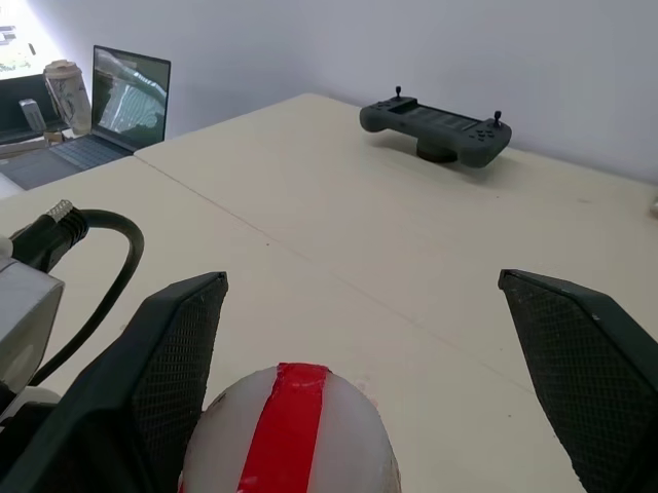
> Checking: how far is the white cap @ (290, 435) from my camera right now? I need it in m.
0.069 meters
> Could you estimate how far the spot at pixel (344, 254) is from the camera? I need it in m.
0.406 meters
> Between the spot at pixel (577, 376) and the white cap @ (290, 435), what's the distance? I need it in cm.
5.3 centimeters
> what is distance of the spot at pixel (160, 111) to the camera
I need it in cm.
93.2 centimeters
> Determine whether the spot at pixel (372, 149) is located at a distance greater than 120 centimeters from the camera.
nope
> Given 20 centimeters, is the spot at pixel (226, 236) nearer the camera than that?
nope
